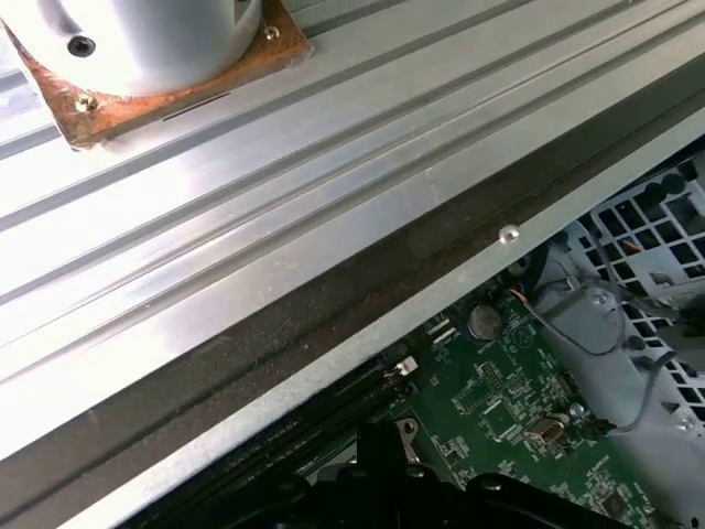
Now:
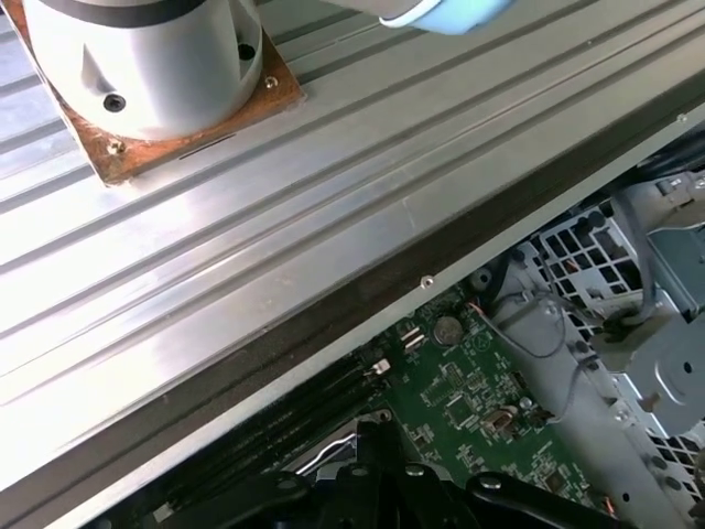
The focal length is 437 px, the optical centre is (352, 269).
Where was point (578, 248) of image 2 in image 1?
[643, 223]
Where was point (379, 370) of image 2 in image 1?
[404, 371]
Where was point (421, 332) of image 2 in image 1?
[452, 324]
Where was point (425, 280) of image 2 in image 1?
[506, 232]
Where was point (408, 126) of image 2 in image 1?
[430, 87]
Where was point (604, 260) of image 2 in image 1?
[678, 236]
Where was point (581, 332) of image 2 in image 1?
[636, 325]
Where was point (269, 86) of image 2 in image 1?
[269, 37]
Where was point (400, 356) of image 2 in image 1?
[427, 353]
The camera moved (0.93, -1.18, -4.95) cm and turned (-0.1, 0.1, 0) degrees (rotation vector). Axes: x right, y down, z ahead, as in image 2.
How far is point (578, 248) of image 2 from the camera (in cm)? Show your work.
Same point in image 1: (643, 223)
Lens distortion: small
Corrected for the turn = (643, 223) rotated by (0.1, -0.1, 0) degrees = (642, 222)
Disparity in x = 642 - 578 = 64 px
Pixels from centre = 642 - 352 = 290 px
Depth = (focal length × move right - pixels from centre × move ahead) / disparity = (437 × 0.93 - 290 × (-4.95)) / 64 = (406.41 - (-1435.5)) / 64 = 1841.91 / 64 = 28.8 cm
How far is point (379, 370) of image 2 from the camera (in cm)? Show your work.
Same point in image 1: (404, 371)
Lens distortion: small
Corrected for the turn = (404, 371) rotated by (0.1, -0.1, 0) degrees = (403, 370)
Disparity in x = 403 - 379 = 24 px
Pixels from centre = 403 - 352 = 51 px
Depth = (focal length × move right - pixels from centre × move ahead) / disparity = (437 × 0.93 - 51 × (-4.95)) / 24 = (406.41 - (-252.45)) / 24 = 658.86 / 24 = 27.5 cm
